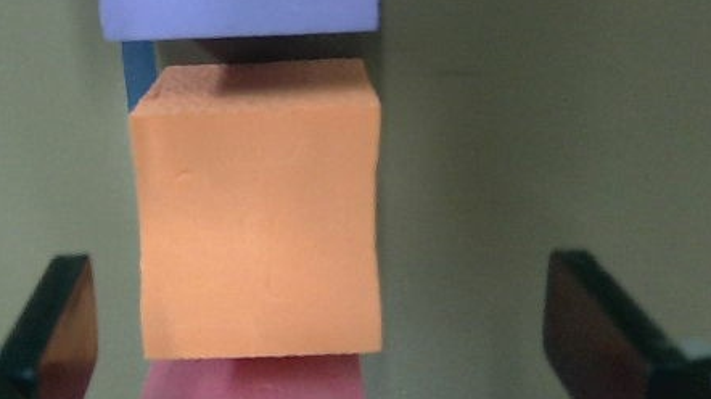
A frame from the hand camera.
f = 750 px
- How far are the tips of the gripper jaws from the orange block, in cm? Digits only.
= 3.1
